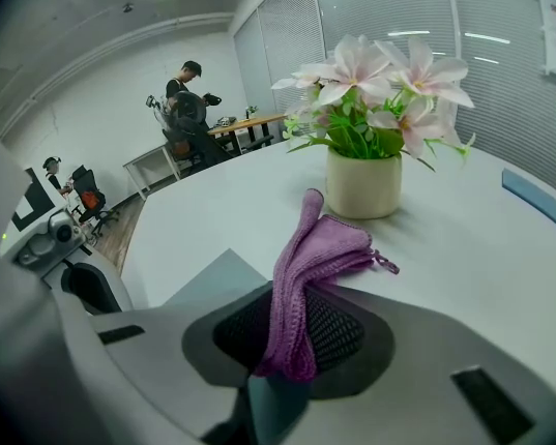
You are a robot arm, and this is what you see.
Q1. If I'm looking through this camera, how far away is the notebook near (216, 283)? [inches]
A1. The depth is 5.9 in.

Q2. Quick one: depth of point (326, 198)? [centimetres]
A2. It's roughly 21.5 cm from the lens.

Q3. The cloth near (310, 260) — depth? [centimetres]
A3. It's 10.1 cm away.

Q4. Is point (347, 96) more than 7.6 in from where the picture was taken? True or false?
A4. False.

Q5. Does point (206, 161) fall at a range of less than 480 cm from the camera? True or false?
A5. True.

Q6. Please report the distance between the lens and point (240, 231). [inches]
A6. 8.5 in, roughly.

